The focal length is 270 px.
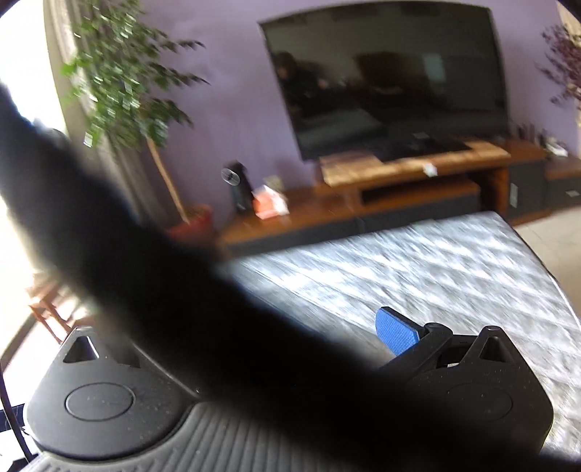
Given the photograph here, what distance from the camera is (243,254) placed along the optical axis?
43.82 inches

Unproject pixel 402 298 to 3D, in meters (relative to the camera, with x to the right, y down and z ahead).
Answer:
(0.188, 0.085, 0.410)

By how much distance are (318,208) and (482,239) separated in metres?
0.718

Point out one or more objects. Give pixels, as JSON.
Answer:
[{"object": "thick black blurred band", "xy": [181, 290]}]

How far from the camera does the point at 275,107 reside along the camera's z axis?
1183mm

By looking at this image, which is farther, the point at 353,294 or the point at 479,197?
the point at 479,197

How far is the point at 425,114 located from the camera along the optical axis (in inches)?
35.33

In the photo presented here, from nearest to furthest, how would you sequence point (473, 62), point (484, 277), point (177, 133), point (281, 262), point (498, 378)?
point (498, 378) → point (484, 277) → point (281, 262) → point (473, 62) → point (177, 133)

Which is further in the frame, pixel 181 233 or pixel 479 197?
pixel 181 233

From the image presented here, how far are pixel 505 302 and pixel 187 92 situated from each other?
4.807 feet

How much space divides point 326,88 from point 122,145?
37.46 inches

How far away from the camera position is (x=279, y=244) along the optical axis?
1.080 meters

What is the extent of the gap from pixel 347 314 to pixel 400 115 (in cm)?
87.6

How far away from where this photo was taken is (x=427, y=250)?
0.484 meters

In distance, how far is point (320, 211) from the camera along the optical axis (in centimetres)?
106.7

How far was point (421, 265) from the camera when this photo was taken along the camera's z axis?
18.02 inches

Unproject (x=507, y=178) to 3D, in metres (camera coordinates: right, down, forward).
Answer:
(0.916, -0.285, 0.824)

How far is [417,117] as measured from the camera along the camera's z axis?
35.85 inches
